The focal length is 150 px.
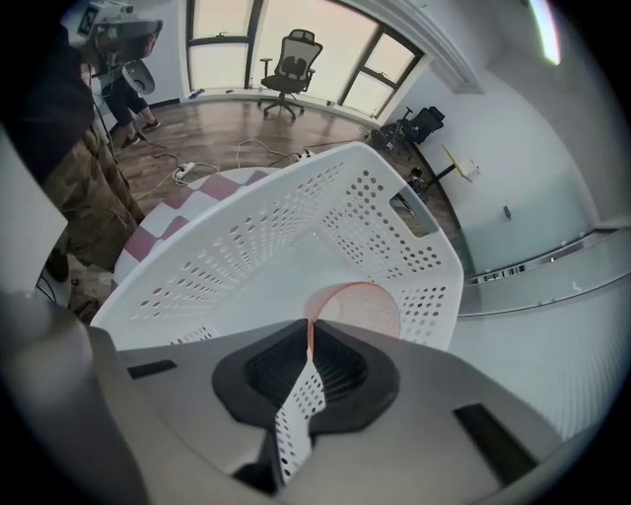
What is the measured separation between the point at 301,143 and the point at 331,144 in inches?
17.16

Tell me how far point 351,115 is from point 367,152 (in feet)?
10.37

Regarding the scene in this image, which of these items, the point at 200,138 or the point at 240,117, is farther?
the point at 240,117

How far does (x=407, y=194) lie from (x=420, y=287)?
0.532ft

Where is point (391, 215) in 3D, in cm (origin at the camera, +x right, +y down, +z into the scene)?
(12.3, -5.2, 21.4)

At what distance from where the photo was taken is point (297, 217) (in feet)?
0.73

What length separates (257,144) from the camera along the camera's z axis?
53.74 inches

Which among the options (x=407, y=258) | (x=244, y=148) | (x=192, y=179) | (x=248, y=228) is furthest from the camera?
(x=244, y=148)

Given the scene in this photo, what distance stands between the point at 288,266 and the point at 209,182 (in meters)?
0.28

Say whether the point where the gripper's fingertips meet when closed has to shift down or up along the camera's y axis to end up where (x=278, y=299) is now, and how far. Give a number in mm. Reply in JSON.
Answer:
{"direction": "down", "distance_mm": 48}

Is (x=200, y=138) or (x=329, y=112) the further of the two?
(x=329, y=112)

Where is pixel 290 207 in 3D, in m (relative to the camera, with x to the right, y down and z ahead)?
(-0.028, -0.050, 0.176)

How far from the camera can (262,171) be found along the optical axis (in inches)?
14.40

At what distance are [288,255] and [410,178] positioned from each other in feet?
8.72

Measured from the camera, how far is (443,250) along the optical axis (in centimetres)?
17.9

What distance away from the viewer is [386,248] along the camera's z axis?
0.26 metres

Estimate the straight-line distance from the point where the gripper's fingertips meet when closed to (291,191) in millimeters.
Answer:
120

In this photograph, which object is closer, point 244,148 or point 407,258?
point 407,258

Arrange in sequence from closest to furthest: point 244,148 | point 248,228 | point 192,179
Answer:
point 248,228 → point 192,179 → point 244,148

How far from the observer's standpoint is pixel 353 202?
247mm

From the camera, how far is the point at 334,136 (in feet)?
5.95

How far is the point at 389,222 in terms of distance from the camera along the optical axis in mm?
223

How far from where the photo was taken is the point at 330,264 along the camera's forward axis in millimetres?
345

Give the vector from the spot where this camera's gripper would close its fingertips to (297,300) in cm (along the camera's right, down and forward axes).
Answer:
(-2.6, 5.4, 19.1)

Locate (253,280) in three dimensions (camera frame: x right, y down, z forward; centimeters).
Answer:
(-11.7, 6.3, 27.9)

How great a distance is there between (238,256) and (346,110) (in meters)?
3.30

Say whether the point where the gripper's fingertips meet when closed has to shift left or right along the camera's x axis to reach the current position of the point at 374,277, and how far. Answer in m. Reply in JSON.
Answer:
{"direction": "right", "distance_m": 0.148}
